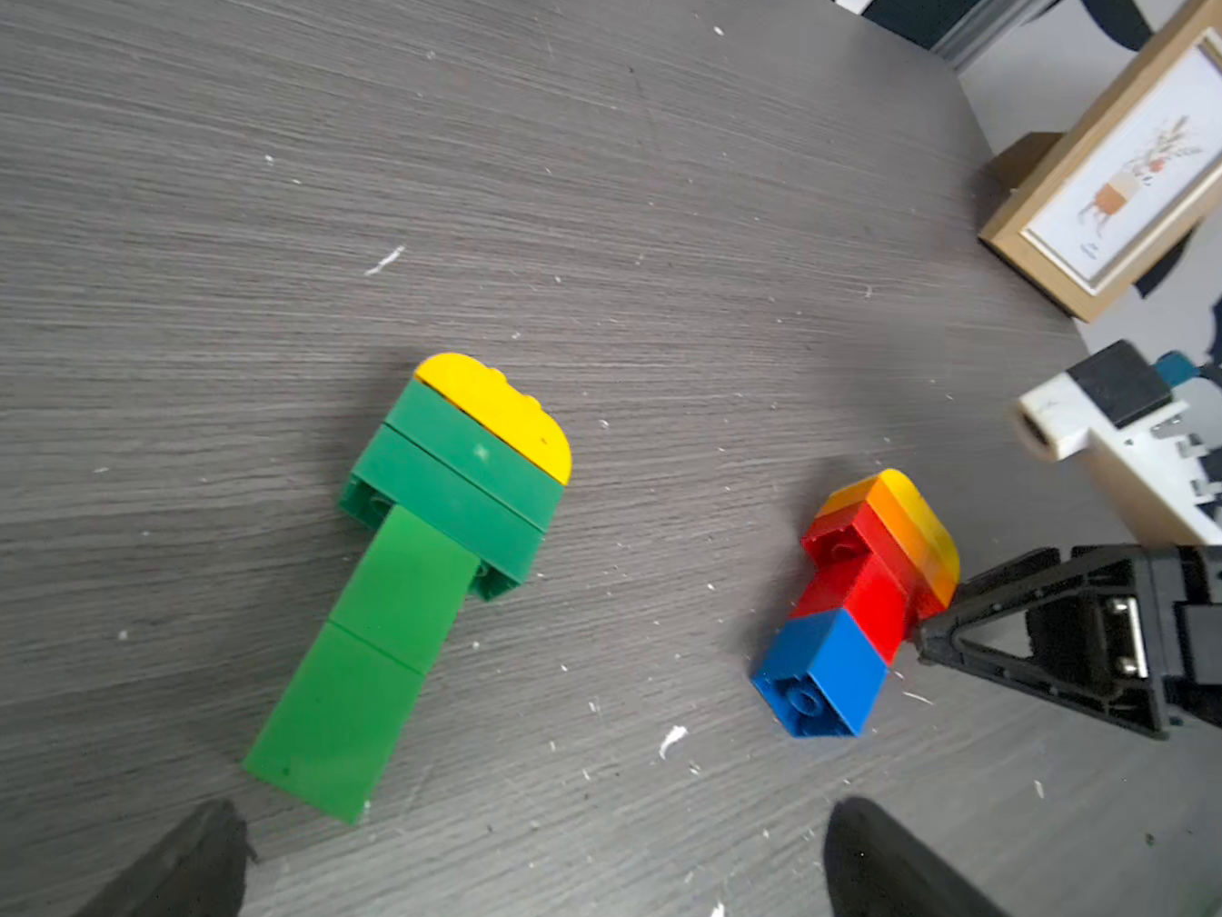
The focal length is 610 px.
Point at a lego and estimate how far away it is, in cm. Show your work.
Position in the image: (820, 675)
Opposite edges: (774, 712), (871, 643)
Apparent size = √((871 − 774)² + (712 − 643)²) = 119 px
Physical size ≈ 4.9 cm
Depth = focal length × physical size / apparent size = 610 × 4.9 / 119 = 25.1 cm
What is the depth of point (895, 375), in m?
0.402
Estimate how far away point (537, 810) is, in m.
0.205
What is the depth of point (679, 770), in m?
0.234
